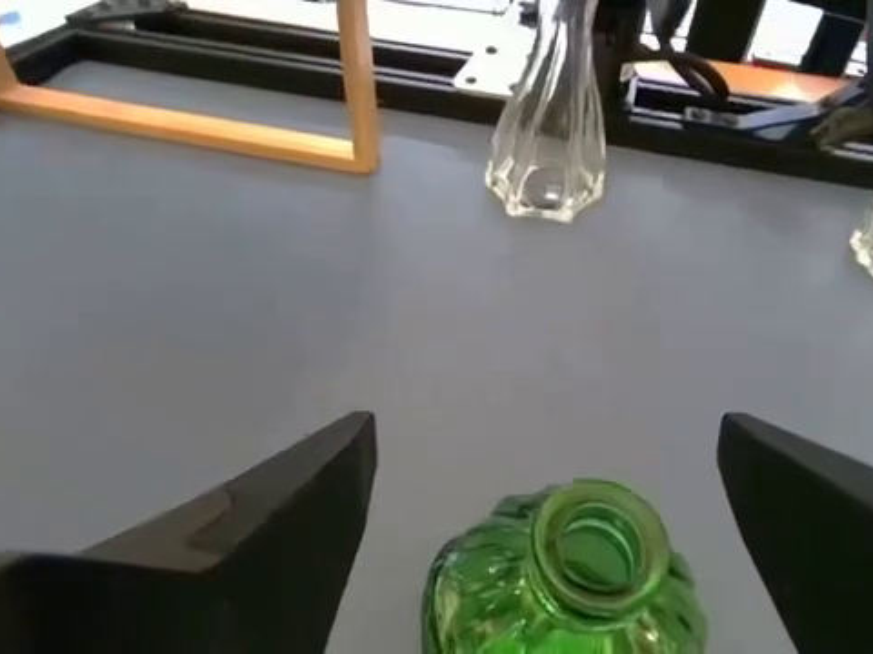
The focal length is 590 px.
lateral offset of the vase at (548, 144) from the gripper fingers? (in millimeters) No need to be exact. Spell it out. Nineteen millimetres to the right
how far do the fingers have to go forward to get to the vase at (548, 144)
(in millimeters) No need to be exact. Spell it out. Two hundred twenty-eight millimetres
